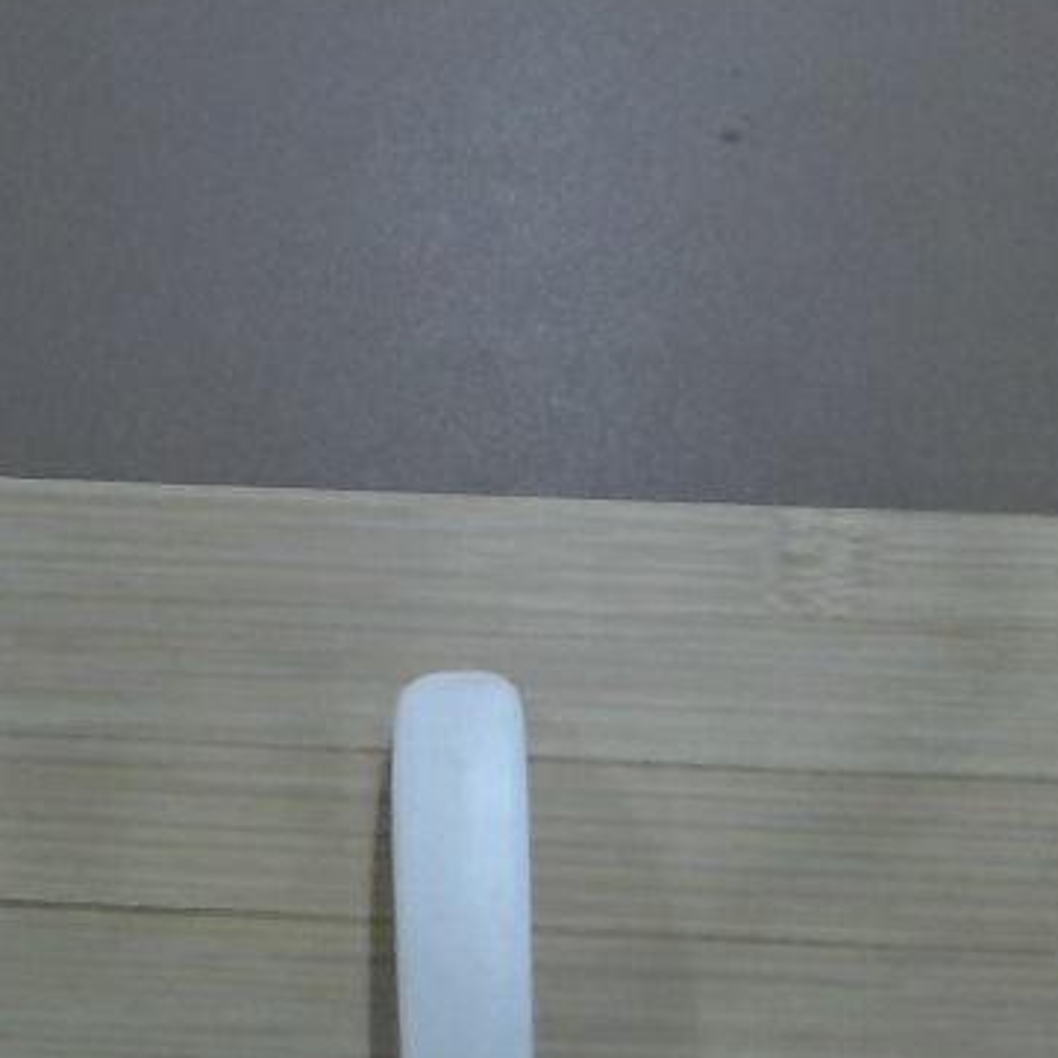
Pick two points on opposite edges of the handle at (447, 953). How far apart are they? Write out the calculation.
True size: about 1.5 cm
Opposite edges: (398, 955), (530, 952)
Size in pixels = sqrt((530 - 398)^2 + (955 - 952)^2) = 132 px
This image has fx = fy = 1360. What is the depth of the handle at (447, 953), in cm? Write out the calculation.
Distance = focal length * true size / size in pixels = 1360 * 1.5 / 132 = 15.5 cm
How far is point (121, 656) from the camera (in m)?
0.19
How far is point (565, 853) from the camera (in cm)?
17.8
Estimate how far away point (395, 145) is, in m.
0.26
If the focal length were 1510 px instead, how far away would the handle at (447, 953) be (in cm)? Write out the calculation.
Distance = focal length * true size / size in pixels = 1510 * 1.5 / 132 = 17.2 cm
